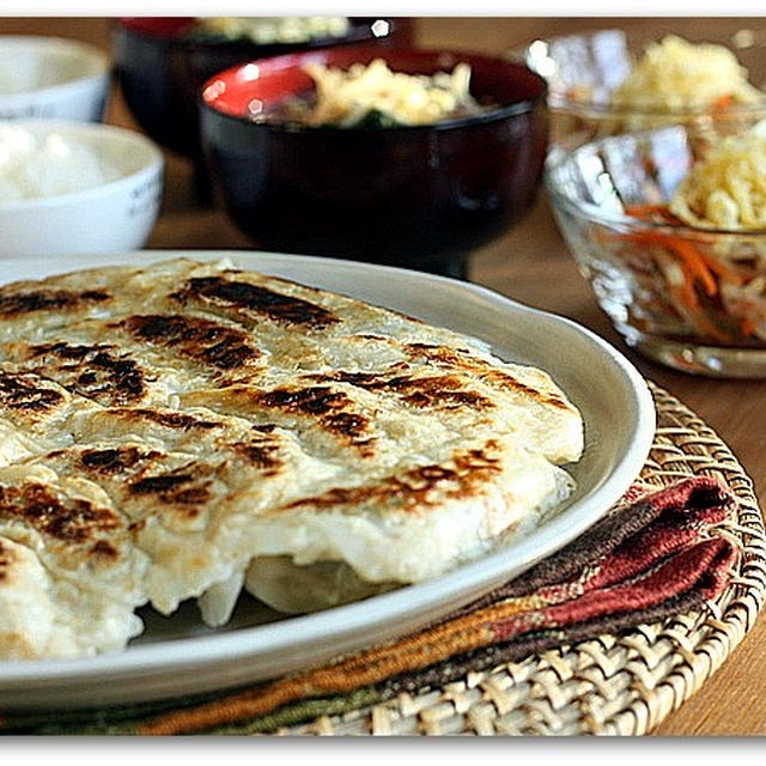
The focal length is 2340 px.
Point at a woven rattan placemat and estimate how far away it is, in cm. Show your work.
Pixel: (605, 661)
Endpoints: (274, 733), (763, 521)
Apparent size = √((763 - 274)² + (733 - 521)²) = 533 px
Physical size ≈ 19.0 cm
Distance = focal length · physical size / apparent size = 2340 · 19.0 / 533 = 83.4 cm
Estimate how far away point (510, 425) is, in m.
0.87
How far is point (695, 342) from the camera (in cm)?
109.1
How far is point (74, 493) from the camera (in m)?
0.85
